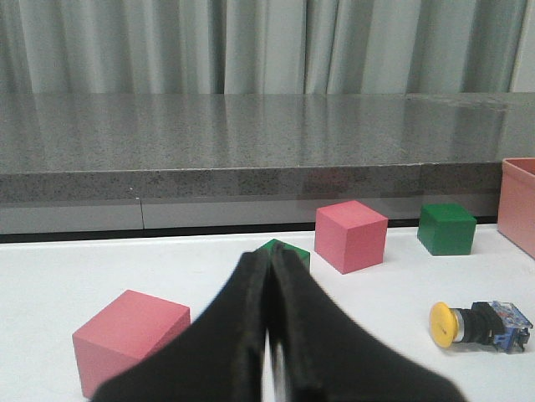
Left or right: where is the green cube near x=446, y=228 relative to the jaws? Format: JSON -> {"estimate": "right"}
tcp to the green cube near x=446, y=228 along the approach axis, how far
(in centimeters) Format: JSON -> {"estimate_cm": 34.4}
